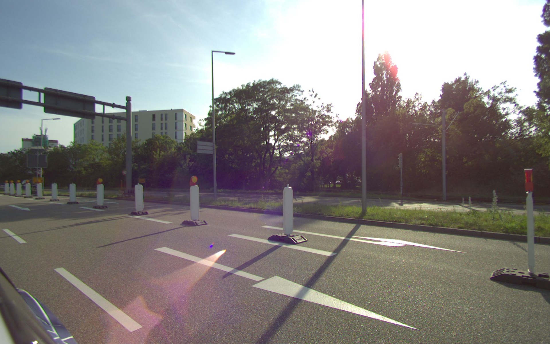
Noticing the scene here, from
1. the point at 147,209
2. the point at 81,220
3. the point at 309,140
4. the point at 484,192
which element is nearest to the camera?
the point at 81,220

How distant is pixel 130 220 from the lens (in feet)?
32.8

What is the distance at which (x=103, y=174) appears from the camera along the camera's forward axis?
5187 cm

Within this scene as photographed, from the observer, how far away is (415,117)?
40.4 metres

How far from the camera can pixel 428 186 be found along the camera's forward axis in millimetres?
31703

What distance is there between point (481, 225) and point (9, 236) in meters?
12.1

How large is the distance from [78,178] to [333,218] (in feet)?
216

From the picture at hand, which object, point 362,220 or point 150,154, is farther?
point 150,154

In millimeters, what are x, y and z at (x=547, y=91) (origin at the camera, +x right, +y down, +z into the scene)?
(36789, -10294, 37996)

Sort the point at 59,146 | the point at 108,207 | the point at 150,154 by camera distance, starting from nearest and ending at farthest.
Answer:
the point at 108,207 < the point at 150,154 < the point at 59,146

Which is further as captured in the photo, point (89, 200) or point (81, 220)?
point (89, 200)

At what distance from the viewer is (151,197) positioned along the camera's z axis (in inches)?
762

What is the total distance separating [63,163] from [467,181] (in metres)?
71.6

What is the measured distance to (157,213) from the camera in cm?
1222

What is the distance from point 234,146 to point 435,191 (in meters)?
21.7

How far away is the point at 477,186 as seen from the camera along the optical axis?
26632mm

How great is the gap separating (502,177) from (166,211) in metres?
28.1

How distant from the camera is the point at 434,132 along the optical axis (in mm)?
32697

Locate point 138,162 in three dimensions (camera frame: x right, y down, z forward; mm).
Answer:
(-22811, -1446, 49250)

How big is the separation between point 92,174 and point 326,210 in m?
57.4

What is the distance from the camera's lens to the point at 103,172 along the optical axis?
53537 mm

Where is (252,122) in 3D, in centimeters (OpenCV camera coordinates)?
(-212, -534, 3242)

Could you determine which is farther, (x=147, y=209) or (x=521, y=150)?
(x=521, y=150)
